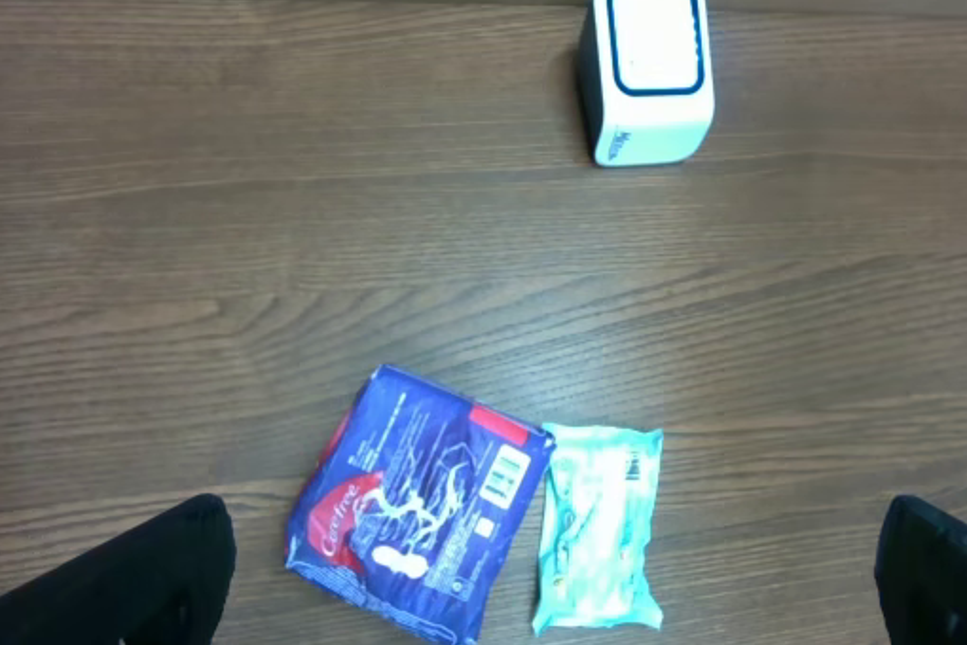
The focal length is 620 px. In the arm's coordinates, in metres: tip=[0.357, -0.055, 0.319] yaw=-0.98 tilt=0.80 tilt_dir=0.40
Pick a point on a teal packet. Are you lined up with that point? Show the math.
Teal packet: pixel (603, 473)
Going straight down, the gripper lands at: (451, 523)
Gap right in the picture ~ 0.099 m
Gap up in the picture ~ 0.032 m
Picture right, in the arm's axes = (cos(yaw), sin(yaw)) = (cos(-0.98), sin(-0.98)) = (0.557, -0.830)
Picture up, in the arm's axes = (-sin(yaw), cos(yaw)) = (0.830, 0.557)
Move = gap right * picture right + gap up * picture up = 0.099 * (0.557, -0.830) + 0.032 * (0.830, 0.557) = (0.082, -0.064) m
Goal = tip + move = (0.357, -0.055) + (0.082, -0.064) = (0.439, -0.119) m
Length of the move = sqrt(0.082**2 + (-0.064)**2) = 0.104 m
Lined up (within 0.02 m)? 0.104 >= 0.02, so no
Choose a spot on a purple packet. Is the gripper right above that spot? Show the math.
Purple packet: pixel (418, 492)
Going straight down, the gripper lands at: (451, 523)
Gap right in the picture ~ -0.019 m
Gap up in the picture ~ 0.016 m
Picture right, in the arm's axes = (cos(yaw), sin(yaw)) = (cos(-0.98), sin(-0.98)) = (0.557, -0.830)
Picture up, in the arm's axes = (-sin(yaw), cos(yaw)) = (0.830, 0.557)
Move = gap right * picture right + gap up * picture up = -0.019 * (0.557, -0.830) + 0.016 * (0.830, 0.557) = (0.003, 0.025) m
Goal = tip + move = (0.357, -0.055) + (0.003, 0.025) = (0.360, -0.030) m
Length of the move = sqrt(0.003**2 + 0.025**2) = 0.025 m
Lined up (within 0.02 m)? 0.025 >= 0.02, so no
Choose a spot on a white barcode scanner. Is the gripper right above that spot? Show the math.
White barcode scanner: pixel (645, 42)
Going straight down, the gripper lands at: (451, 523)
Gap right in the picture ~ 0.122 m
Gap up in the picture ~ 0.334 m
Picture right, in the arm's axes = (cos(yaw), sin(yaw)) = (cos(-0.98), sin(-0.98)) = (0.557, -0.830)
Picture up, in the arm's axes = (-sin(yaw), cos(yaw)) = (0.830, 0.557)
Move = gap right * picture right + gap up * picture up = 0.122 * (0.557, -0.830) + 0.334 * (0.830, 0.557) = (0.345, 0.085) m
Goal = tip + move = (0.357, -0.055) + (0.345, 0.085) = (0.702, 0.030) m
Length of the move = sqrt(0.345**2 + 0.085**2) = 0.355 m
Lined up (within 0.02 m)? 0.355 >= 0.02, so no
